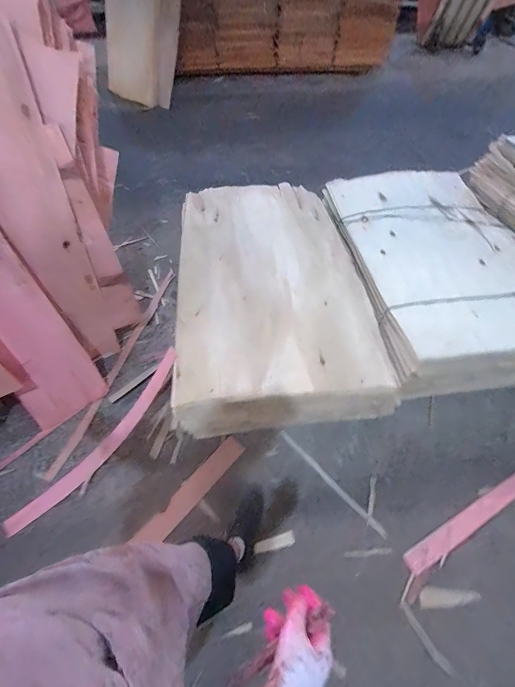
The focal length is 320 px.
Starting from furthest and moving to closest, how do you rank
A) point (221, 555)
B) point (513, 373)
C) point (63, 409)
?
point (63, 409) → point (513, 373) → point (221, 555)

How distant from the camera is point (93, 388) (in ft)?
5.31

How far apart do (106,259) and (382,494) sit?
1541mm

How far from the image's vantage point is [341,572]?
1202 millimetres

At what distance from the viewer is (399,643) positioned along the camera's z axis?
1.08 m

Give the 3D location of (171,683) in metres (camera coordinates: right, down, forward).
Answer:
(-0.140, 0.554, 0.516)

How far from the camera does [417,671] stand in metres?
1.04

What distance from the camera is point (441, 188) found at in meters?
1.83

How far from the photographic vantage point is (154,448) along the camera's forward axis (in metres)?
1.41

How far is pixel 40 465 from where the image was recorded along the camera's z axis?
4.425 feet

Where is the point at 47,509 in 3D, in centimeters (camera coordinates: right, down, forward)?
(-83.7, 66.4, 126.5)

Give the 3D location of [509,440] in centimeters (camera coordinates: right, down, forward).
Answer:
(114.7, 44.1, 144.5)

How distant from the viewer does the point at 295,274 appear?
1.45 m

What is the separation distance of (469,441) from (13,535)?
6.354ft

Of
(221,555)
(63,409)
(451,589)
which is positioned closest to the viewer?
(221,555)

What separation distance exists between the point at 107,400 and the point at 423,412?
150.2 cm

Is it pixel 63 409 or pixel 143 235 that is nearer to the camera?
pixel 63 409

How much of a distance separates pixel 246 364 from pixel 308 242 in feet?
2.51

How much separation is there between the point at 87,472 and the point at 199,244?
1148 mm

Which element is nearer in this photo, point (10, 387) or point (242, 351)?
point (242, 351)

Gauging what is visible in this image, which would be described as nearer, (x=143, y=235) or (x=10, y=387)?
(x=10, y=387)

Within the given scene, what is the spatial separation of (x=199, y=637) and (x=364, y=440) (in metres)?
0.94

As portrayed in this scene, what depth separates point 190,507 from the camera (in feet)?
4.23
